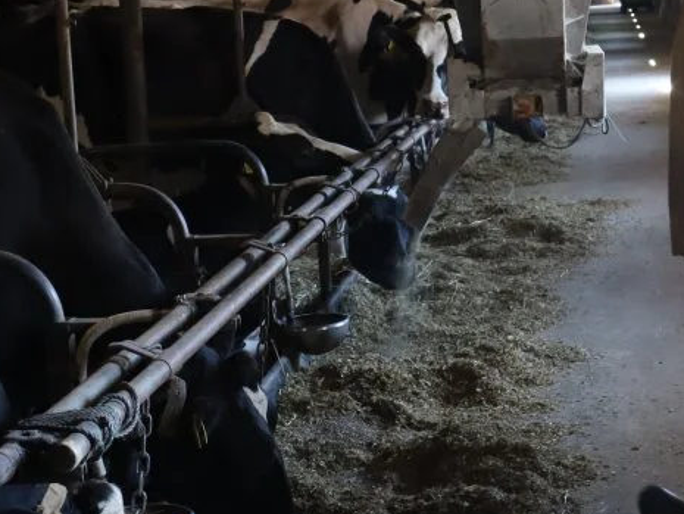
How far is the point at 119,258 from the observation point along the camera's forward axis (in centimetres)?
411

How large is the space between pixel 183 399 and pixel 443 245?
524 centimetres

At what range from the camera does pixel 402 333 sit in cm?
665

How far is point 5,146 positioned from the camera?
4172 millimetres

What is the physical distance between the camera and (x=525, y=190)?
10.7m

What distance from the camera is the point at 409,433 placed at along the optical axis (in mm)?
5184

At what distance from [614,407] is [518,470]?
2.88ft

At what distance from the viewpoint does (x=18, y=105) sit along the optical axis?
4.32 metres

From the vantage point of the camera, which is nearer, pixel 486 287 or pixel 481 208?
pixel 486 287

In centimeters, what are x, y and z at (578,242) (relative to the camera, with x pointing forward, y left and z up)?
(854, -134, 8)

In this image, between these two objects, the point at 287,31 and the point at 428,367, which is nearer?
the point at 428,367

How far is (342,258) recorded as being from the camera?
825 centimetres

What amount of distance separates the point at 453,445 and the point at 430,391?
767mm

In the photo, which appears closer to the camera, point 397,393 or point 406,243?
point 397,393

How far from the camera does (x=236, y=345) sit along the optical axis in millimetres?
4217

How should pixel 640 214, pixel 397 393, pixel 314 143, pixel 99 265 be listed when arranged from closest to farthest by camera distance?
pixel 99 265, pixel 397 393, pixel 314 143, pixel 640 214

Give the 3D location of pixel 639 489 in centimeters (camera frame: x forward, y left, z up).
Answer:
(456, -91, -71)

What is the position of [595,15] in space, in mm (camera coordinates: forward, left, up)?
(37474, -6222, 5919)

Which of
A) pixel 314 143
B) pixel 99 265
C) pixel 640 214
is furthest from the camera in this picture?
pixel 640 214

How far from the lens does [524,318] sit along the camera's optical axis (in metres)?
6.84

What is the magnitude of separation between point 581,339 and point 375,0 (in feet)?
12.4

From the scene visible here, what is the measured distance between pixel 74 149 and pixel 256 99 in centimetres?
330

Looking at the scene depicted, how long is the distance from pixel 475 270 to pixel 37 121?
3.99 meters
